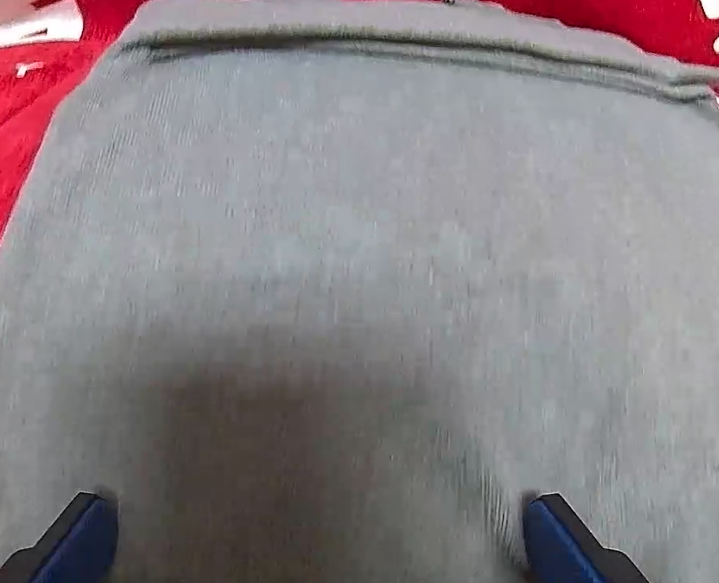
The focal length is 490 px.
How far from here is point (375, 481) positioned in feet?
0.326

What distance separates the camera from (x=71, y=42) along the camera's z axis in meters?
0.389

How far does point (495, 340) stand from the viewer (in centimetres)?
12.4

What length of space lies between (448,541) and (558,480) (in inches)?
1.26

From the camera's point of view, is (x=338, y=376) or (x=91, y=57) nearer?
(x=338, y=376)

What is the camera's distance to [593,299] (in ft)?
0.446

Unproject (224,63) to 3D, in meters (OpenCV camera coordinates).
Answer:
(-0.061, -0.110, 0.210)

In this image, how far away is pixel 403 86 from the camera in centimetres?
20.7

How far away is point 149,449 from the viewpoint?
0.320 ft

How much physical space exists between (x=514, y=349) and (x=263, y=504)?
0.073 meters

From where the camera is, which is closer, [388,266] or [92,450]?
[92,450]

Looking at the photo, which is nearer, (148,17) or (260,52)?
(260,52)

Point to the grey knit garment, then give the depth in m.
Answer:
[394, 260], 0.136 m

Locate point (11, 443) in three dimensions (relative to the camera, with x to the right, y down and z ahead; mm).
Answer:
(-84, 34, 92)

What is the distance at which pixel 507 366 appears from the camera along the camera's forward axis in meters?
0.120

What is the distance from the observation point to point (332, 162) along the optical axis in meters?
0.161
